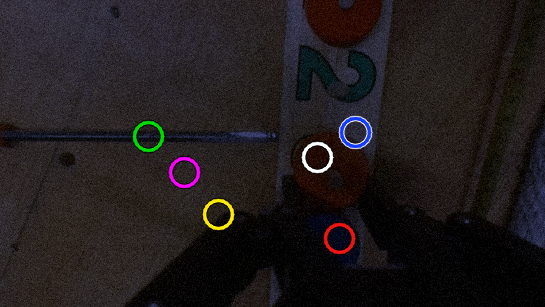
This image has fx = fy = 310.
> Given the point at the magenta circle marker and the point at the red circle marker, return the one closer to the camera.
The point at the magenta circle marker and the point at the red circle marker differ in depth, and the closer of them is the point at the red circle marker.
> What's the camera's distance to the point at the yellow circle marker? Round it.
The distance between the lens and the point at the yellow circle marker is 8 inches.
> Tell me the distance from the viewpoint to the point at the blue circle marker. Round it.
The range from the camera to the point at the blue circle marker is 7 inches.
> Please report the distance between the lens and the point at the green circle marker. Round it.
In camera coordinates, the point at the green circle marker has a depth of 7 inches.
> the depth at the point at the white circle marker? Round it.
The range from the camera to the point at the white circle marker is 6 inches.
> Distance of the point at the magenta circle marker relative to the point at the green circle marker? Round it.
The Euclidean distance from the point at the green circle marker to the point at the magenta circle marker measures 1 inch.
